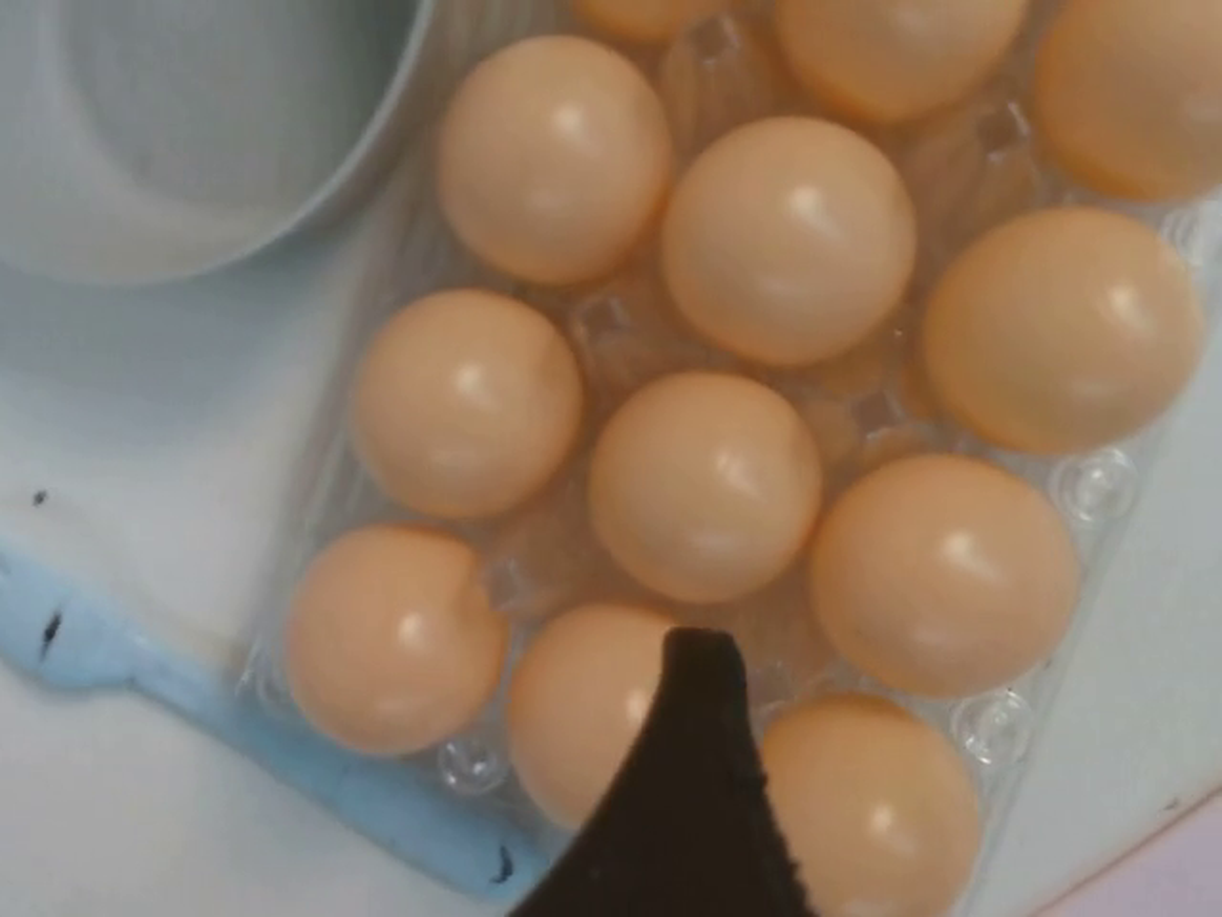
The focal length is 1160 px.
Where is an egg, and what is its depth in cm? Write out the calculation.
Position in the image: (791, 224)
Endpoints: (747, 356), (833, 125)
Apparent span = sqrt((833 - 747)**2 + (356 - 125)**2) = 246 px
Real span ~ 4.3 cm
Distance = focal length * real span / apparent span = 1160 * 4.3 / 246 = 20.3 cm
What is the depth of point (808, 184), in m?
0.200
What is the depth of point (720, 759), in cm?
8.5
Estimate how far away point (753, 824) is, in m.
0.077
